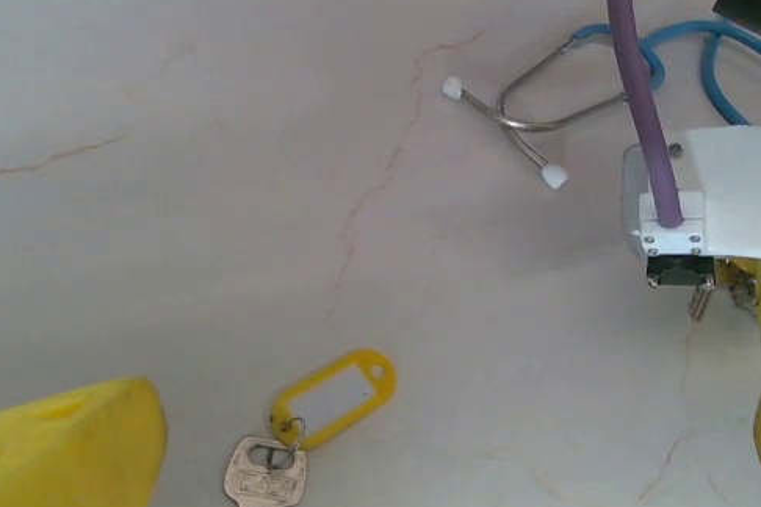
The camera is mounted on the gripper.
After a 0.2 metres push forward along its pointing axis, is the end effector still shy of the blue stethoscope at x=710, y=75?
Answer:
yes
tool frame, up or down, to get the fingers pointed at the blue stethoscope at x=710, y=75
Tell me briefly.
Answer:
You'd move down.
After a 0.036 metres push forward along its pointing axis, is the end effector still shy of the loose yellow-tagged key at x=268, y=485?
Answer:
yes
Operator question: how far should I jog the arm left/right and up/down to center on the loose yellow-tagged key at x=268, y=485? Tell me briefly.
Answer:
Shift it 0.059 metres to the left and 0.100 metres down.
